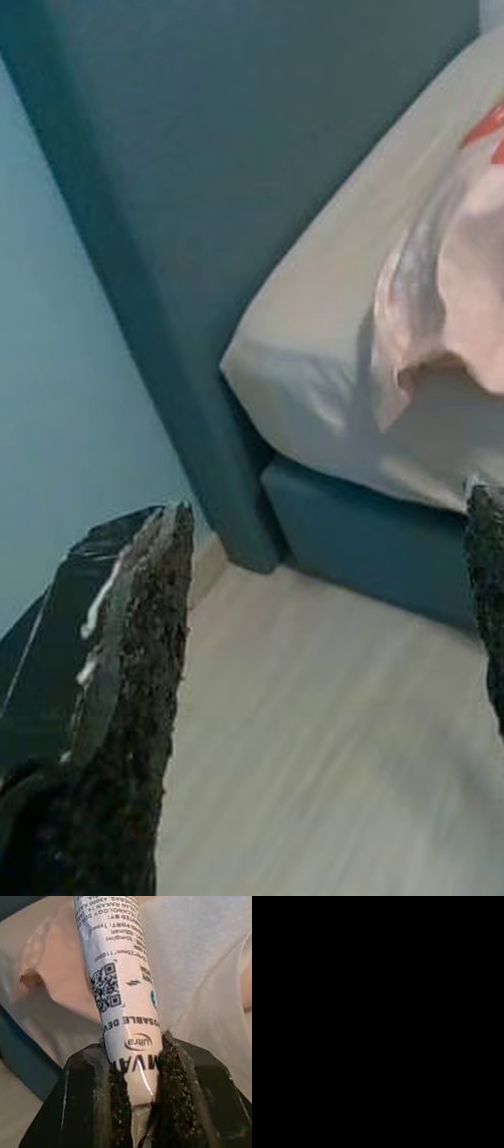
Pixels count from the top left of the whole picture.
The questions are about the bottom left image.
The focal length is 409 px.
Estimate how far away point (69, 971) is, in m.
0.621
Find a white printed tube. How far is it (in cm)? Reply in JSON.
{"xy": [104, 912], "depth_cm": 10.5}
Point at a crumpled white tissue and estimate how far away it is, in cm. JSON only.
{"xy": [227, 912], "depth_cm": 11.9}
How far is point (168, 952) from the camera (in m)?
0.119
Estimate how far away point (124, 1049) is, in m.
0.087
